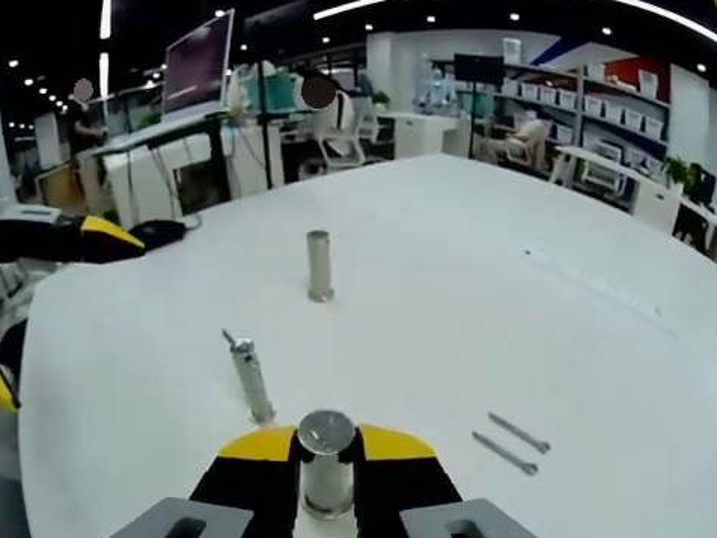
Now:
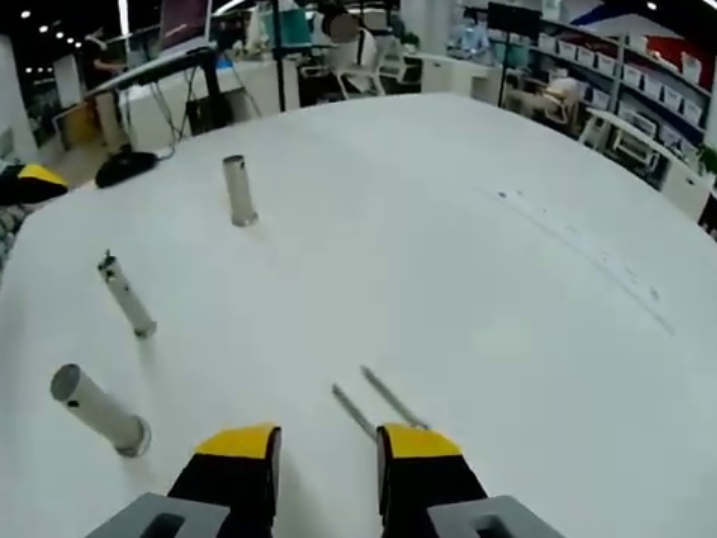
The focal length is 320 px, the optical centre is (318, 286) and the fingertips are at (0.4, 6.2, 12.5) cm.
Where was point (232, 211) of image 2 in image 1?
[310, 286]
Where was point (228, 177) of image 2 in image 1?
[310, 252]
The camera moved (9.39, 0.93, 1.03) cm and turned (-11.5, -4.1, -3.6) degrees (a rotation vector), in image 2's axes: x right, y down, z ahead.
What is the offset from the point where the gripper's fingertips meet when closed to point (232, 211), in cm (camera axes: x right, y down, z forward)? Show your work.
Match in image 1: (310, 286)
Lens distortion: small
With the camera's turn undone = (310, 286) rotated by (11.5, 4.1, 3.6) degrees = (335, 221)
Disparity in x = 335 − 232 = 103 px
Pixels from centre = 335 − 318 = 17 px
Depth = (focal length × move right − pixels from centre × move ahead) ÷ disparity = (320 × 9.39 − 17 × 1.03) ÷ 103 = (3004.8 − 17.51) ÷ 103 = 2987.29 ÷ 103 = 29.0 cm
Right of the camera ≈ -8.1 cm
Down from the camera ≈ -7.1 cm
From the fingertips = (right, down, depth) − fingertips = (-8.1, -7.1, 29.0) − (0.4, 6.2, 12.5) = (-8.5, -13.3, 16.5) cm
Between the fingers? no
